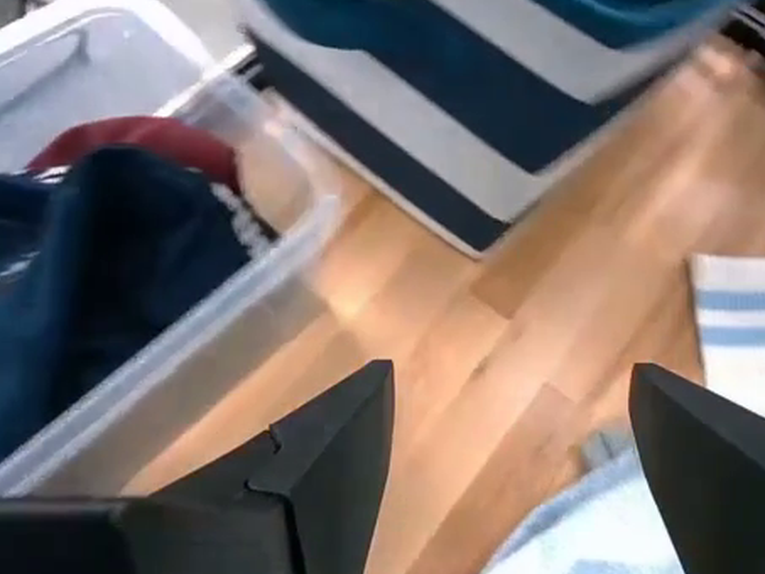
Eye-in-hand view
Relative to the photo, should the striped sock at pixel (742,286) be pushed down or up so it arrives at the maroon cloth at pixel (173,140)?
up
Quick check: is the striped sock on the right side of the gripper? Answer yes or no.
yes
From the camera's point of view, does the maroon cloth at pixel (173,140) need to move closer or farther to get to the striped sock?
farther
